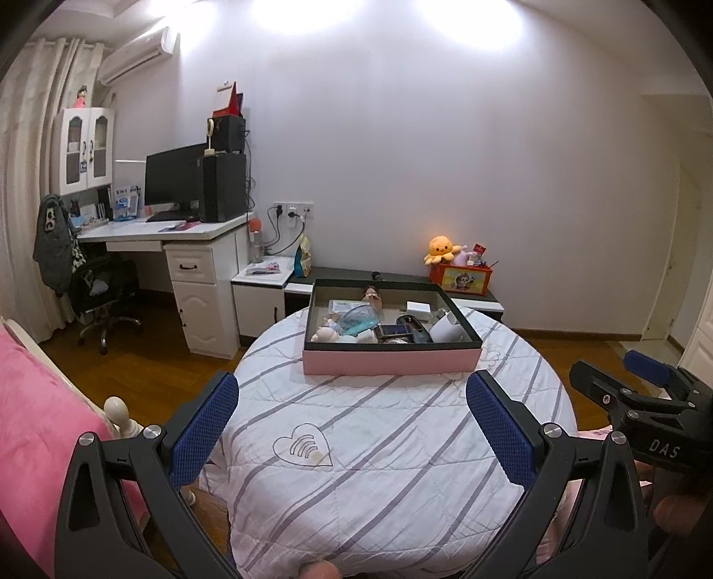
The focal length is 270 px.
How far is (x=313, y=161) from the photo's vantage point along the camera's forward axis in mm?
1445

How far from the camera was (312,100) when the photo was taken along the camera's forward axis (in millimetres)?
1292

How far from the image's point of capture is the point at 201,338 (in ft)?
4.502

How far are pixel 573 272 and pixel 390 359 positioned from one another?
1993mm

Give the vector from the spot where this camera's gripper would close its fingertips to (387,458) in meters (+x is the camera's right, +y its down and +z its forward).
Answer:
(0.043, 0.153, 0.139)

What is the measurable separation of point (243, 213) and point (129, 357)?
116.3 centimetres

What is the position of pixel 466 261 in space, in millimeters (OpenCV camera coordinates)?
(670, -179, 1467)

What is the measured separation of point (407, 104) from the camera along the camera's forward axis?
4.146ft

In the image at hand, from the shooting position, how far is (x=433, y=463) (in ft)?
0.855

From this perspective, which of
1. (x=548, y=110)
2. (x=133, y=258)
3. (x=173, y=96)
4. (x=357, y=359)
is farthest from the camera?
(x=133, y=258)

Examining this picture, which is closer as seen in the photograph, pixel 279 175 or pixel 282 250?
pixel 279 175

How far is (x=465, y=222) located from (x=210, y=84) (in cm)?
189.1

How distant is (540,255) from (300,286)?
1.571m

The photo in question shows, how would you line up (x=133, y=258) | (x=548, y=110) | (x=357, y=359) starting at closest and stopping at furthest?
(x=357, y=359), (x=548, y=110), (x=133, y=258)

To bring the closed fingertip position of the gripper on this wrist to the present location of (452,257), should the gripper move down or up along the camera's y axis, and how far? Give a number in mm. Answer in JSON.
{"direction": "up", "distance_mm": 226}

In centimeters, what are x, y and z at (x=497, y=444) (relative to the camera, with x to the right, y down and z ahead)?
(5.2, 5.3, 7.6)

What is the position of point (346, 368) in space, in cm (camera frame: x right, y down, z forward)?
(-0.4, 11.2, 39.5)

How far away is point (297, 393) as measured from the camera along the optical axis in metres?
0.355

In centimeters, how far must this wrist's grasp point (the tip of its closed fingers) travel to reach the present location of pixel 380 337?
31.3

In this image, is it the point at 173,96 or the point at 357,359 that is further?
the point at 173,96

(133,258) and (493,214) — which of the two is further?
(133,258)

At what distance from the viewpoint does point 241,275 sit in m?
1.420

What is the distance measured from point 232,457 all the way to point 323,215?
1464mm

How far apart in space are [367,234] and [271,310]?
0.704 m

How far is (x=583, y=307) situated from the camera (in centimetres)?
163.8

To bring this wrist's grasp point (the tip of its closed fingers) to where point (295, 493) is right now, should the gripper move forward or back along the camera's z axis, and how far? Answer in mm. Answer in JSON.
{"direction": "forward", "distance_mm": 91}

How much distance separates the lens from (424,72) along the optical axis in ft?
3.821
